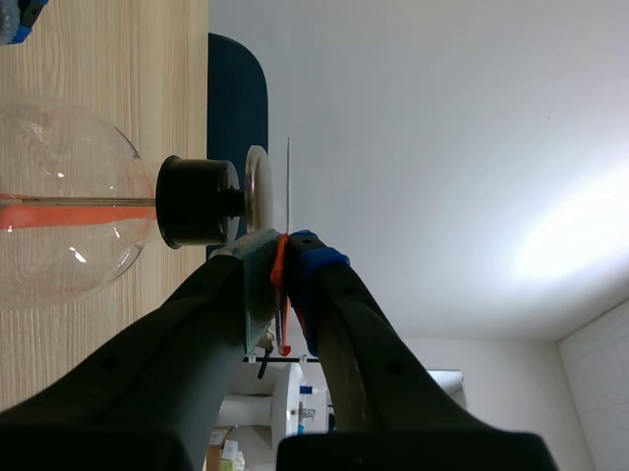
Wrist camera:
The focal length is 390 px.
Query: Check whether the distance from the camera to the spot at (296,68) exceeds 1.5m.
Result: no
Query: Which one is closer up, the spot at (445,289) or the spot at (161,122)?
Result: spot at (161,122)
Query: Please compute the straight-line distance between the spot at (510,159) and the spot at (532,325). I need it in metres. Leave out the unit.
Result: 1.52
Query: Less than 0.8m from the camera: is that where the spot at (514,127) is?
Result: no
Query: the depth at the spot at (510,159)? I need it in metres. Leave out the unit.
Result: 1.27
Query: Compute the depth of the spot at (457,304) in camera coordinates. I need it in metres. Leave out the unit.
Result: 2.15
Query: Estimate the real-world distance between the spot at (161,122) and the spot at (445,289). I need it in metres. Leave out the unit.
Result: 1.85
